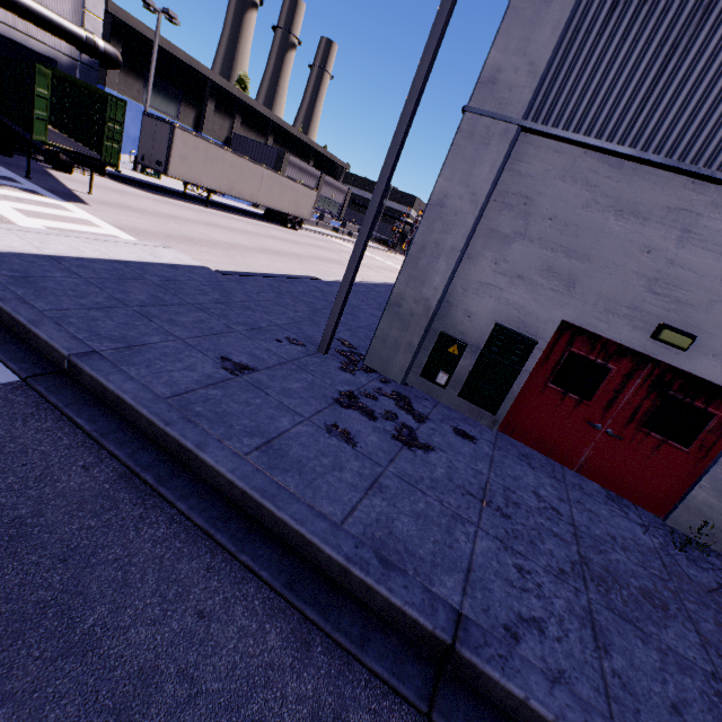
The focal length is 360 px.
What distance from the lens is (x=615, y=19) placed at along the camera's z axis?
5254mm

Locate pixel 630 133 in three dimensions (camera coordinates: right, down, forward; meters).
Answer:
(4.03, -3.41, 5.41)

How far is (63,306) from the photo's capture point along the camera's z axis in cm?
530

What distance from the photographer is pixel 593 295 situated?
5.96 m

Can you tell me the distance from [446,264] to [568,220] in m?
2.03

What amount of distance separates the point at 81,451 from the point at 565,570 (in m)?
5.27

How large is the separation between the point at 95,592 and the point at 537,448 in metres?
6.77

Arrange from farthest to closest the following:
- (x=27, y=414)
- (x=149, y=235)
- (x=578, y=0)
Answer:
(x=149, y=235), (x=578, y=0), (x=27, y=414)

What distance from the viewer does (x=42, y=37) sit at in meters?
19.0

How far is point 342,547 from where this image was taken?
3.23 m

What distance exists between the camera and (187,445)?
12.1 ft

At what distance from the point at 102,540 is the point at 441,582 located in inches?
113

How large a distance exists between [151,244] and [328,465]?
914 centimetres

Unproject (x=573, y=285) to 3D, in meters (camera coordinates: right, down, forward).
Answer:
(3.56, -1.26, 6.05)

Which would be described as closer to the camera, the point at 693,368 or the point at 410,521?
the point at 410,521

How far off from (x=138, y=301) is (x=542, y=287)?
23.2 feet

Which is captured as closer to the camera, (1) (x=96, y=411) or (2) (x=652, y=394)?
(1) (x=96, y=411)

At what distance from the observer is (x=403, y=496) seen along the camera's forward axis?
13.8 ft

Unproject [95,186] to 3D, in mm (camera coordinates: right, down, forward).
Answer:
(-12166, -7981, 16531)

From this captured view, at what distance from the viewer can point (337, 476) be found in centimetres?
411

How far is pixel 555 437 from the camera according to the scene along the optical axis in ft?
21.9

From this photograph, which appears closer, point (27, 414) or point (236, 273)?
point (27, 414)

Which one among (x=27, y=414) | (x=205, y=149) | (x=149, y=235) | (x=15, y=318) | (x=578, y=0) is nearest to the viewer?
(x=27, y=414)
